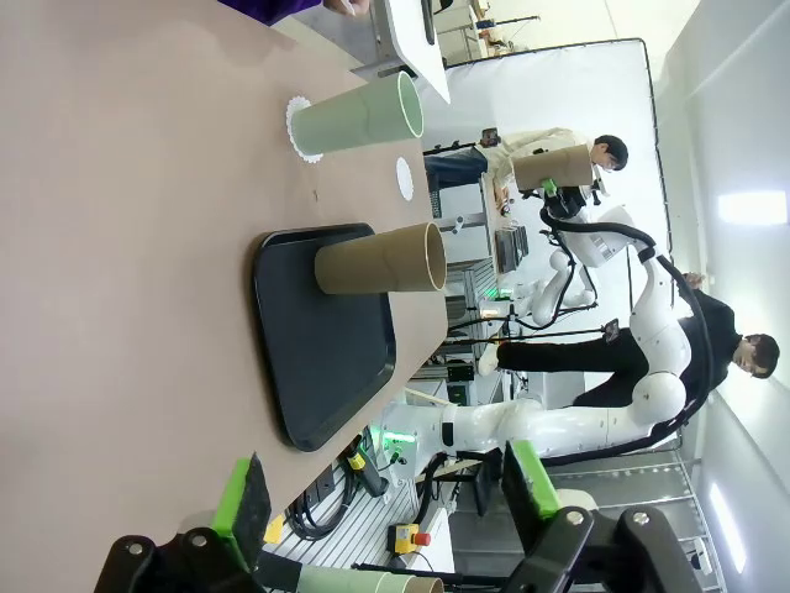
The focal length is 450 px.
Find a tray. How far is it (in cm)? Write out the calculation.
Position in the image: (326, 360)
Edge pixels: (307, 228), (342, 427)
Size in the image = sqrt((342 - 307)^2 + (427 - 228)^2) = 202 px
True size: about 26.5 cm
Distance from the camera = focal length * true size / size in the image = 450 * 26.5 / 202 = 59.0 cm
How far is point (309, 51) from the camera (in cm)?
60.4
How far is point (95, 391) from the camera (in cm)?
27.4
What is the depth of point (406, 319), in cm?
89.0
